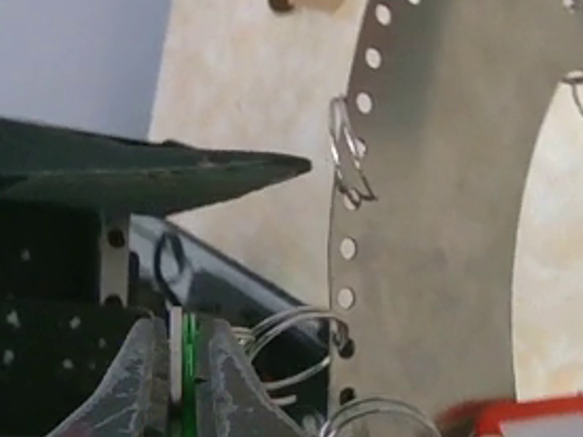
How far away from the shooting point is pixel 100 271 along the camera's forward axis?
25.4 centimetres

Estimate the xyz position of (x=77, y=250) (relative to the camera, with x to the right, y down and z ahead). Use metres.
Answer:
(-0.060, 0.009, 0.250)

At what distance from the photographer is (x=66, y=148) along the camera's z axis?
21.4 cm

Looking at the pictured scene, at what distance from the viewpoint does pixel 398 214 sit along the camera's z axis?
199 mm

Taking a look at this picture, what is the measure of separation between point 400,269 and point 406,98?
3.8 centimetres

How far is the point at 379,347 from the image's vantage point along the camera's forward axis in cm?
19.3

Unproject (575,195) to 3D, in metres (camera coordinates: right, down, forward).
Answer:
(0.113, -0.009, 0.378)

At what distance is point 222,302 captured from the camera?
599 millimetres

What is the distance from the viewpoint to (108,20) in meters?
0.77

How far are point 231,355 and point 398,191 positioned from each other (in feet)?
0.29

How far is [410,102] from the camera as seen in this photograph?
0.20m

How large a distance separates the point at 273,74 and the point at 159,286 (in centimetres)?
16.8

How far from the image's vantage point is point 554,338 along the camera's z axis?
38.0cm

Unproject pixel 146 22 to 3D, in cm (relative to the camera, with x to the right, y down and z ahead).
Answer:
(-12.8, -17.2, 79.1)

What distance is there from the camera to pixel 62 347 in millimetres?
233
